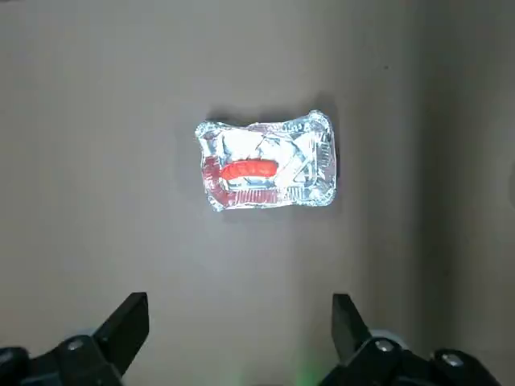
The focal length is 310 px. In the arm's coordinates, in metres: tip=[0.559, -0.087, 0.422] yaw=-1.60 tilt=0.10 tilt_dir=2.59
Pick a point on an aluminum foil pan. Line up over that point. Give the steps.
Aluminum foil pan: pixel (279, 164)
Where the gripper would land: (270, 175)
Error right in the picture ~ 0.016 m
Error up in the picture ~ 0.019 m
Picture right, in the arm's axes = (cos(yaw), sin(yaw)) = (cos(-1.60), sin(-1.60)) = (-0.029, -1.000)
Picture up, in the arm's axes = (-sin(yaw), cos(yaw)) = (1.000, -0.029)
Move = error right * picture right + error up * picture up = 0.016 * (-0.029, -1.000) + 0.019 * (1.000, -0.029) = (0.019, -0.017) m
Goal = tip + move = (0.559, -0.087) + (0.019, -0.017) = (0.578, -0.104) m
Length of the move = sqrt(0.019**2 + (-0.017)**2) = 0.025 m
Already lined up (within 0.02 m)? 0.025 >= 0.02, so no
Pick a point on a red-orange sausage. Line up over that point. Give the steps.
Red-orange sausage: pixel (245, 168)
Where the gripper would land: (270, 175)
Error right in the picture ~ -0.043 m
Error up in the picture ~ 0.014 m
Picture right, in the arm's axes = (cos(yaw), sin(yaw)) = (cos(-1.60), sin(-1.60)) = (-0.029, -1.000)
Picture up, in the arm's axes = (-sin(yaw), cos(yaw)) = (1.000, -0.029)
Move = error right * picture right + error up * picture up = -0.043 * (-0.029, -1.000) + 0.014 * (1.000, -0.029) = (0.015, 0.043) m
Goal = tip + move = (0.559, -0.087) + (0.015, 0.043) = (0.574, -0.044) m
Length of the move = sqrt(0.015**2 + 0.043**2) = 0.046 m
Already lined up (within 0.02 m)? 0.046 >= 0.02, so no
